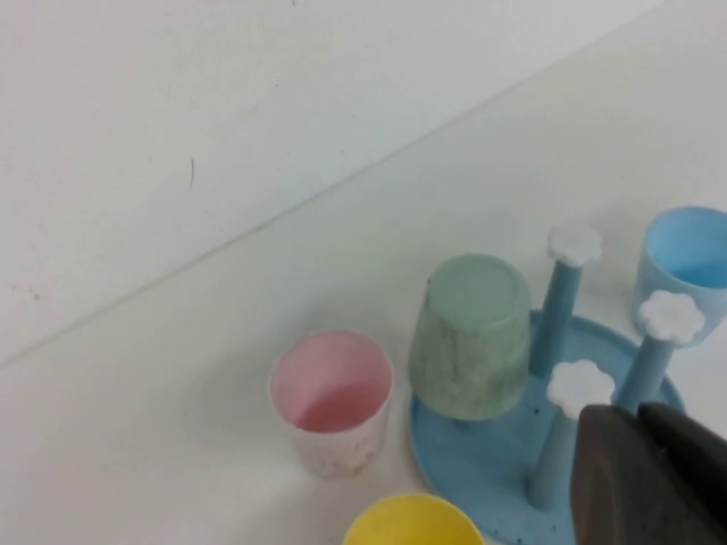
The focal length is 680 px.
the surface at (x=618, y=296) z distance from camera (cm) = 57
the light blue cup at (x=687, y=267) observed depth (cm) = 52
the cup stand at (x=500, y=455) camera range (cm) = 48
